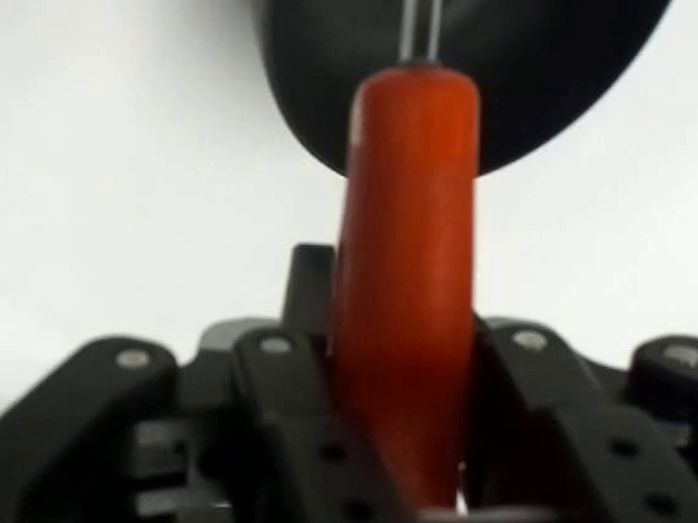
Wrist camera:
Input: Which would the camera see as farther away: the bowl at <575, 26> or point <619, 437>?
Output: the bowl at <575, 26>
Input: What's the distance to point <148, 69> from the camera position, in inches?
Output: approximately 14.4 inches
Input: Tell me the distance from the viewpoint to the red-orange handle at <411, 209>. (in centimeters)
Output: approximately 13.5 centimeters
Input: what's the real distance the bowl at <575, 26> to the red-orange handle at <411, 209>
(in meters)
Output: approximately 0.272 meters
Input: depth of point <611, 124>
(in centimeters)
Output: approximately 50.0 centimeters
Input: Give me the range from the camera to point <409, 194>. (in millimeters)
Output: approximately 136 millimeters
